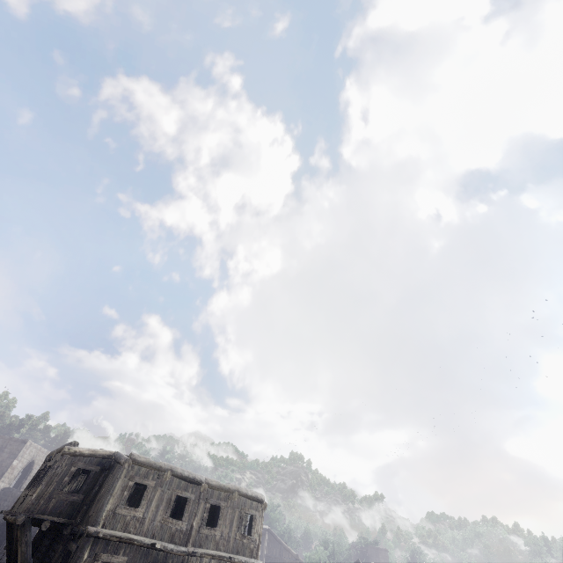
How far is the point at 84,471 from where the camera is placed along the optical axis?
56.3 feet

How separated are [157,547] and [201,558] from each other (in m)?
2.76

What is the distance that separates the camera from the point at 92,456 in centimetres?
1468

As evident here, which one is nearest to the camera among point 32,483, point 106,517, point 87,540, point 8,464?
point 87,540

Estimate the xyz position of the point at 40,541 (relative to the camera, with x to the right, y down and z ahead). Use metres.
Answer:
(-12.96, 13.95, 15.11)

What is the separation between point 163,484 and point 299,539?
59415 mm

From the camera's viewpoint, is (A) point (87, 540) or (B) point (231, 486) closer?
(A) point (87, 540)

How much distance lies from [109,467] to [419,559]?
9671cm

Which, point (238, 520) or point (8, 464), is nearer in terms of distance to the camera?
point (238, 520)

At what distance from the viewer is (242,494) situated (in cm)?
1670

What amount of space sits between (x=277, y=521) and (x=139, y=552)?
75.1m

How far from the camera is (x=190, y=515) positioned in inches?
571

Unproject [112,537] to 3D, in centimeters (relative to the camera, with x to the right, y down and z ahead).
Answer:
(-723, 1092, 1202)

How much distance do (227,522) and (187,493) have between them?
2.96 m

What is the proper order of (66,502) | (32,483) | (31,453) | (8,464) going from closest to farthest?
(66,502) → (32,483) → (8,464) → (31,453)

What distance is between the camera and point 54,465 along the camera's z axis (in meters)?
13.7

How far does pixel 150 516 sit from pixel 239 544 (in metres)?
5.47

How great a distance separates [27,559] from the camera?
1169 centimetres

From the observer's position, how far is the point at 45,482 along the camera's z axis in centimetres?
1309

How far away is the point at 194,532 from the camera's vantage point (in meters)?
14.3

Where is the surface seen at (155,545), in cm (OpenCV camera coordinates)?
(-561, 1175, 1252)

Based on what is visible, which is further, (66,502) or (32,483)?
(32,483)

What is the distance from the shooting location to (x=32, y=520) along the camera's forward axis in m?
13.9
